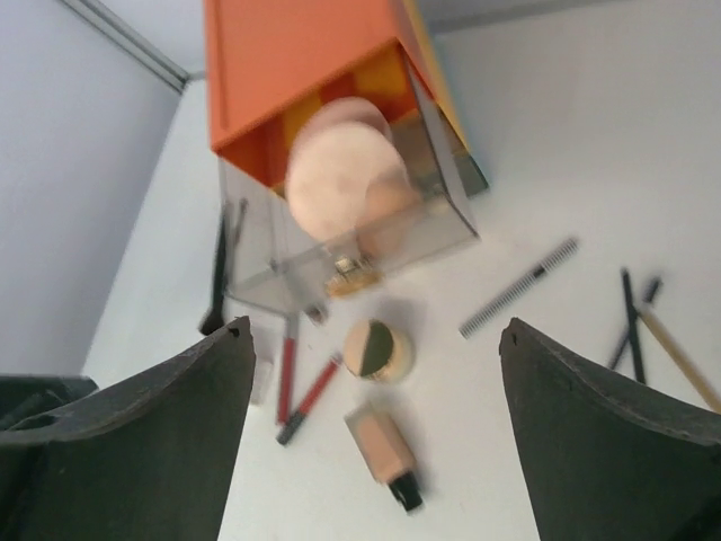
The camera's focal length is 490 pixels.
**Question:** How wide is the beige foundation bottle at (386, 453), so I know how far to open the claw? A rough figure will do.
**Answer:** 4 cm

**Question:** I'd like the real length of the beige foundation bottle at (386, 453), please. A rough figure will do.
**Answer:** 9 cm

